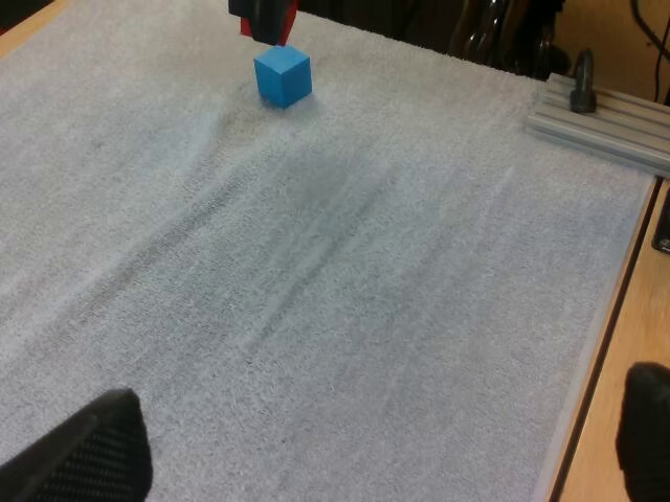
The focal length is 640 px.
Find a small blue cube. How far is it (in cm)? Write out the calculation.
Location: (283, 68)
Opposite edges: (257, 79), (310, 74)
Size in pixels = sqrt((310 - 257)**2 + (79 - 74)**2) = 53 px
Physical size ~ 5.6 cm
Distance = focal length * physical size / size in pixels = 640 * 5.6 / 53 = 67.6 cm
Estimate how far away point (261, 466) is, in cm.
41.9
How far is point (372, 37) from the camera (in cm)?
74.4
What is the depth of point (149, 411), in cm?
44.8
